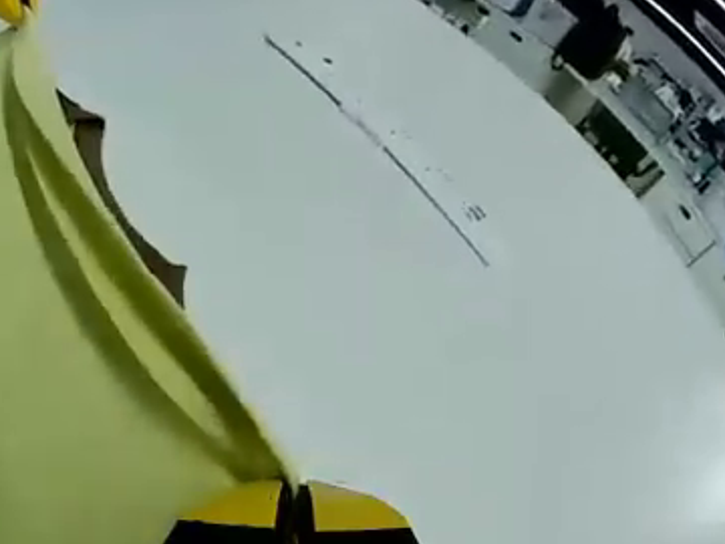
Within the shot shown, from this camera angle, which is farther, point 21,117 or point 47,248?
point 21,117

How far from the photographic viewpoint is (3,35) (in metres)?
0.18

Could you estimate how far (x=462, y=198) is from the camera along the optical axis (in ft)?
1.06

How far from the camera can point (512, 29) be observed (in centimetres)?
182.1

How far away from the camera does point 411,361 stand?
8.06 inches

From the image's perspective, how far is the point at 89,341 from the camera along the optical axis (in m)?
0.12

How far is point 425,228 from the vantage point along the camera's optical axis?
0.28 m

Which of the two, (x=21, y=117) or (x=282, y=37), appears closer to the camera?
(x=21, y=117)

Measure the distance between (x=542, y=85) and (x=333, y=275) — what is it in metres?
2.18

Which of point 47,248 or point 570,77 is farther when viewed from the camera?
point 570,77

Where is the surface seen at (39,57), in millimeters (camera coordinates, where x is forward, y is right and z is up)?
(201, -211, 152)

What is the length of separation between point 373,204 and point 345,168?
0.110ft

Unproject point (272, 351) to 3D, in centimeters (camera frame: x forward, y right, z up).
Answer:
(17.2, -3.7, -3.3)

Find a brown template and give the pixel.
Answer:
(160, 266)

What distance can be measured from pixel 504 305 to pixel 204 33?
33.0 centimetres

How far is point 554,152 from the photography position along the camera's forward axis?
550 millimetres

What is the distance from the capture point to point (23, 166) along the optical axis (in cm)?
14.8

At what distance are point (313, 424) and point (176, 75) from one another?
0.821ft
